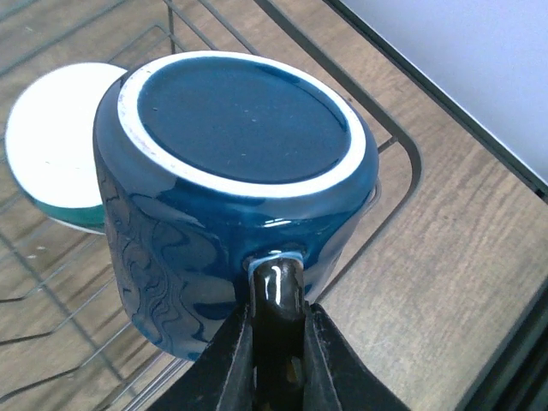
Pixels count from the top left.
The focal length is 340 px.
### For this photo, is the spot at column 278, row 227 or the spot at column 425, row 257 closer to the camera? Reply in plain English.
When the spot at column 278, row 227 and the spot at column 425, row 257 are compared by distance to the camera, the closer is the spot at column 278, row 227.

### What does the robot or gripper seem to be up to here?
It seems to be picking up a piece of crockery from a wire rack or placing it there.

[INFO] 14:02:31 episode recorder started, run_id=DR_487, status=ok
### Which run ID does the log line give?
The log line gives the run ID as DR_487.

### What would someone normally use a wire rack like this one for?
Holding or drying dishes

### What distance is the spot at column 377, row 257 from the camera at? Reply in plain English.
Seen from the camera, the spot at column 377, row 257 lies at a depth of 27.4 centimetres.

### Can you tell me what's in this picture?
A gripper's dark fingers are at a glossy blue piece of crockery turned upside down over a wire rack, with a round white and green item beside it and a brownish surface below.

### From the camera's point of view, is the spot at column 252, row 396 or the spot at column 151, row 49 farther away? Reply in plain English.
Between the spot at column 151, row 49 and the spot at column 252, row 396, the one lying at greater depth is the spot at column 151, row 49.

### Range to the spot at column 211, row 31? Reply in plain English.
The range from the camera to the spot at column 211, row 31 is 30.3 centimetres.

